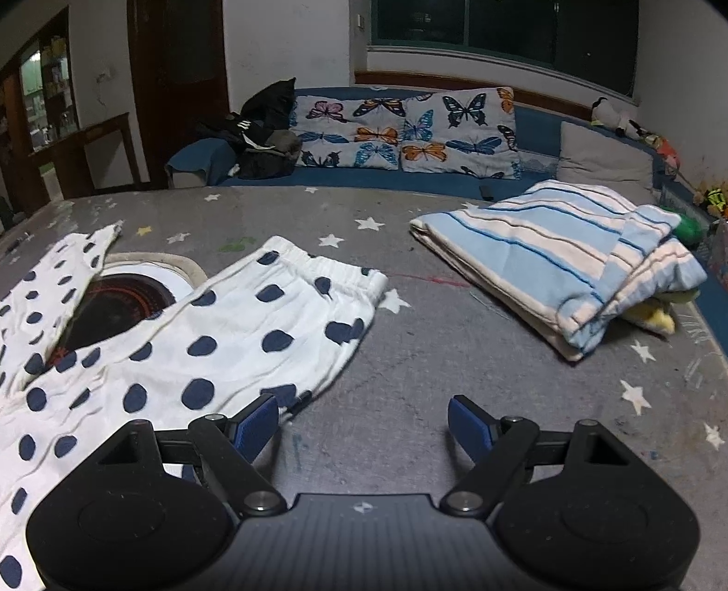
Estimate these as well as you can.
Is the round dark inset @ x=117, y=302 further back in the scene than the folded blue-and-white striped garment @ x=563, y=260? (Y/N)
Y
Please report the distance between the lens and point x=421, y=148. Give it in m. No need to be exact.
It's about 1.54m away.
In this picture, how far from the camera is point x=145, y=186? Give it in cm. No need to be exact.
232cm or so.
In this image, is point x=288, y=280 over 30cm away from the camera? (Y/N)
N
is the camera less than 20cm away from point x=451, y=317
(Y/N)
N
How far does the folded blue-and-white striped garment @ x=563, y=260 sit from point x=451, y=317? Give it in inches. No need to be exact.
Just about 4in.
